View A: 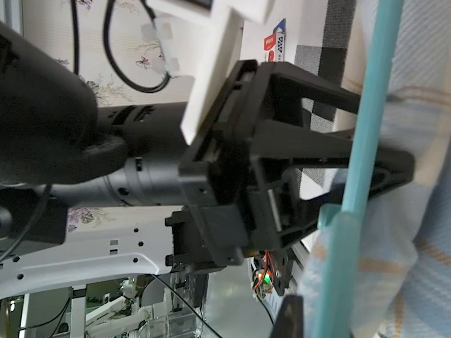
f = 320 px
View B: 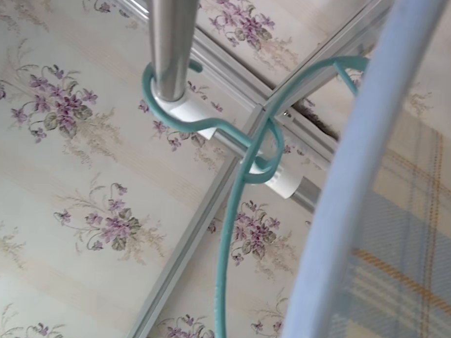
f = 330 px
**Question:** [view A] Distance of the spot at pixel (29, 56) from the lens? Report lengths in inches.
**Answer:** ~5.7 inches

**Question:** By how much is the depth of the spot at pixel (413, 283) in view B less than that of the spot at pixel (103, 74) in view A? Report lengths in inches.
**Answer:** 18.6 inches

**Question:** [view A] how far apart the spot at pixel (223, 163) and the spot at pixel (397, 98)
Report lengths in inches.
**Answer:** ~3.6 inches

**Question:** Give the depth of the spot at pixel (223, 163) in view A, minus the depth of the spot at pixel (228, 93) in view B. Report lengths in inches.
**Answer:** -18.8 inches

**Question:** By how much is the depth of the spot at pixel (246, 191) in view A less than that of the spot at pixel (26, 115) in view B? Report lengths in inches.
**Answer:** 16.2 inches

